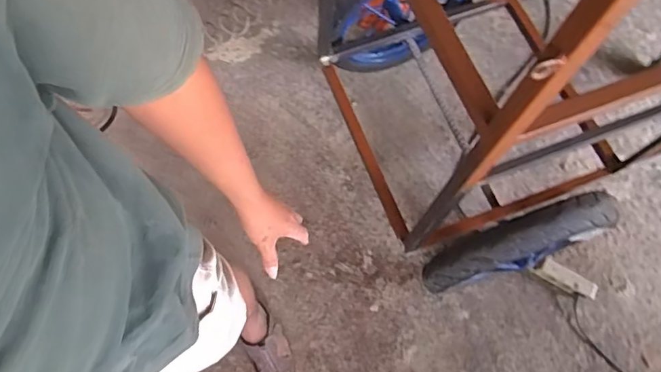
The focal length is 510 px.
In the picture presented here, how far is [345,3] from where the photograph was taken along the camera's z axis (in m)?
1.318

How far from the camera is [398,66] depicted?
67.14 inches

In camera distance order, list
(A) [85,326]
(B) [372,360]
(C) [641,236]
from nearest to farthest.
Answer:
1. (A) [85,326]
2. (B) [372,360]
3. (C) [641,236]

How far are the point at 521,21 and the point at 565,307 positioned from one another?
832mm

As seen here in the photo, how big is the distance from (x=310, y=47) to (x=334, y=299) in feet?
2.836

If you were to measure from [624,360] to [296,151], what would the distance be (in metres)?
1.128

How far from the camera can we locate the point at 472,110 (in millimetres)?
666

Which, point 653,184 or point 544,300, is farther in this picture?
point 653,184

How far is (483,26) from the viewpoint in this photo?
1801 millimetres

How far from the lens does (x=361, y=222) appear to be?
5.040ft

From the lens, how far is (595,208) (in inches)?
41.49

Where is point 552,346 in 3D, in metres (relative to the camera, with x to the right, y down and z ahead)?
(0.625, 0.452, 1.447)

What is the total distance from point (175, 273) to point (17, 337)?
0.159 meters

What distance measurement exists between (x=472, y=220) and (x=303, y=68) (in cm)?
79.8

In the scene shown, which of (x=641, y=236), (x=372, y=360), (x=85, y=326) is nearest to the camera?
(x=85, y=326)

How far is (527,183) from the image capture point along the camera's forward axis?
1.581 meters

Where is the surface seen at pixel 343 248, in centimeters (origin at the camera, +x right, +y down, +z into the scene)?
(3.7, 18.7, 150.7)

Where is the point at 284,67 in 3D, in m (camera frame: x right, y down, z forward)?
(-0.158, -0.403, 1.720)

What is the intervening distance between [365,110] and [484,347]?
2.689 feet

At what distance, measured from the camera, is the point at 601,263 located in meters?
1.537

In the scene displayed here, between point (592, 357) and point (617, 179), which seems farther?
point (617, 179)

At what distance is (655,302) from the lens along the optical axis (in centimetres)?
152.5

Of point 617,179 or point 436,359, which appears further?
point 617,179
